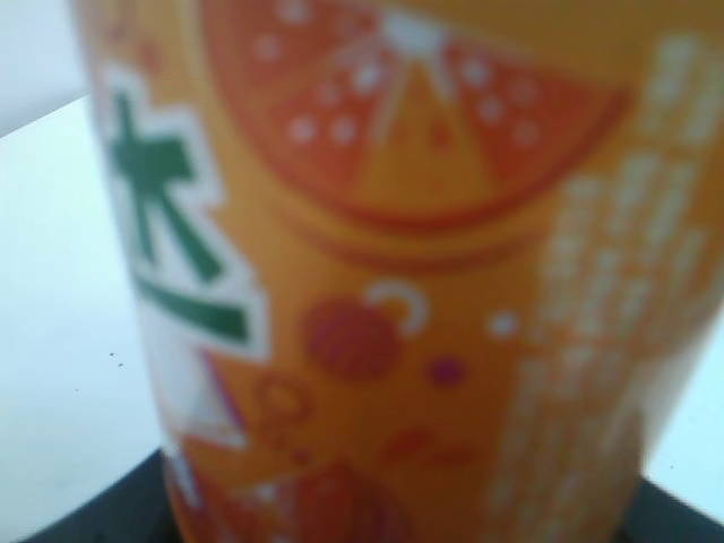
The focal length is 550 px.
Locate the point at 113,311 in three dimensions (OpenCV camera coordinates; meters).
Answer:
(-0.117, 0.028, 0.265)

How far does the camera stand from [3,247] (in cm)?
31.1

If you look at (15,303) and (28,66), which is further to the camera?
(28,66)

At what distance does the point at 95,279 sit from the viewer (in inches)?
11.25

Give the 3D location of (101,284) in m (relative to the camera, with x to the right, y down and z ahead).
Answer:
(-0.132, 0.016, 0.283)

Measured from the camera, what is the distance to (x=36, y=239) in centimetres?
31.9

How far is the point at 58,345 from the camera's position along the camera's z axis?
24.4cm

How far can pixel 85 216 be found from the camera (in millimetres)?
342

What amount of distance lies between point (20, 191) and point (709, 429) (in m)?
0.403

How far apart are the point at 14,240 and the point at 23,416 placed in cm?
14.6

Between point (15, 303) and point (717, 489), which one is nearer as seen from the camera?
point (717, 489)

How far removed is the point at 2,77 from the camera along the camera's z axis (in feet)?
1.579

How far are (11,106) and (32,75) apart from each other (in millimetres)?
35

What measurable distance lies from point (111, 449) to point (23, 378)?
6.0 centimetres

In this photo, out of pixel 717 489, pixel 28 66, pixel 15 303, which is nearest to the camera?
pixel 717 489

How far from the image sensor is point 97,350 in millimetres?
241

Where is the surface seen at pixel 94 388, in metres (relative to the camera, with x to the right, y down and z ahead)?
(-0.105, 0.054, 0.221)

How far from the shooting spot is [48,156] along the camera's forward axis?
1.364ft

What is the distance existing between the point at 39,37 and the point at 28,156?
0.149 metres

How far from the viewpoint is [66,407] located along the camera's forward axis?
21.3 cm

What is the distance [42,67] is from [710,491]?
1.880 feet

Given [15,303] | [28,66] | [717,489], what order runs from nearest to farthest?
[717,489], [15,303], [28,66]
